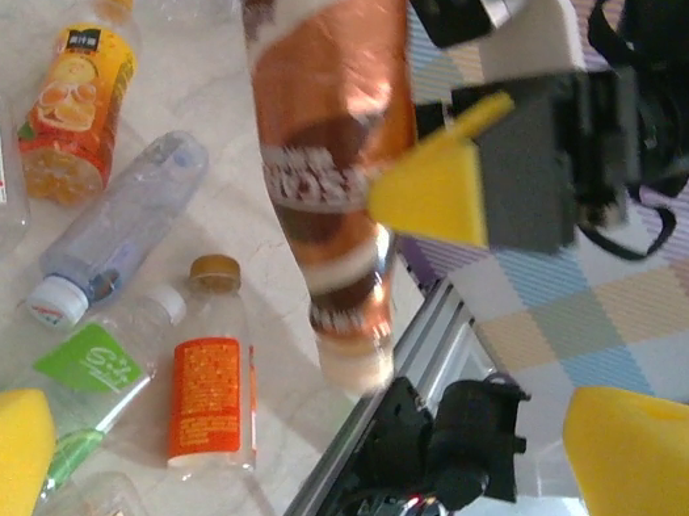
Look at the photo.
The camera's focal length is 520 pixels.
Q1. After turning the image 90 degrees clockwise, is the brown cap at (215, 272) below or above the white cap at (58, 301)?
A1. Below

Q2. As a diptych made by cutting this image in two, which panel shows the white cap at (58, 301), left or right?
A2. Left

